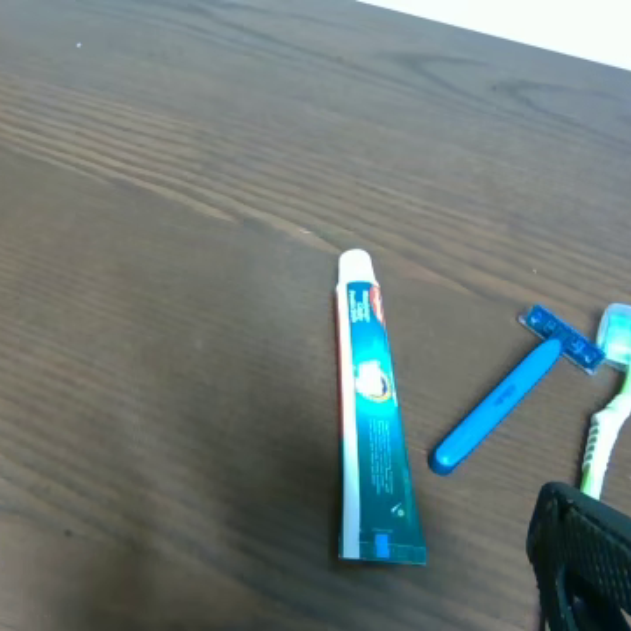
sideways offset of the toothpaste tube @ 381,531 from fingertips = right 5.0 cm
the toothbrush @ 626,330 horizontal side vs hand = right
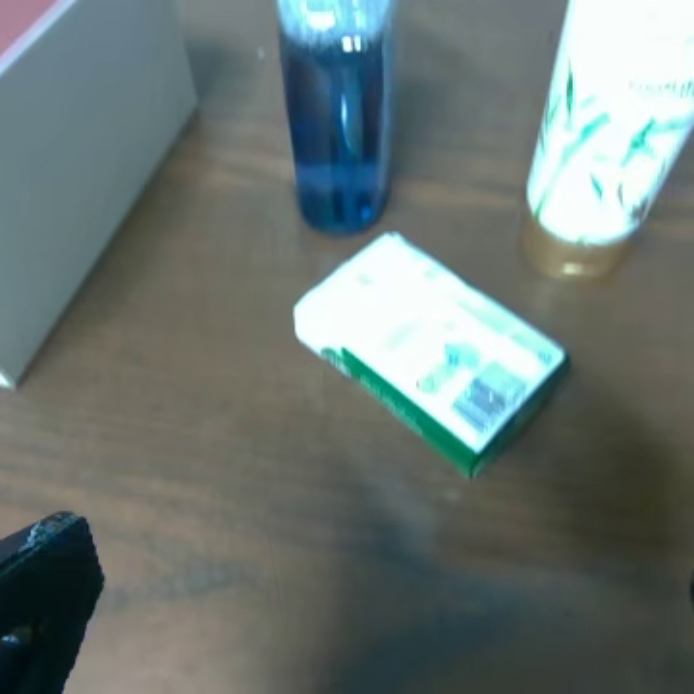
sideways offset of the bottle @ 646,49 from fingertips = right 7.8 cm
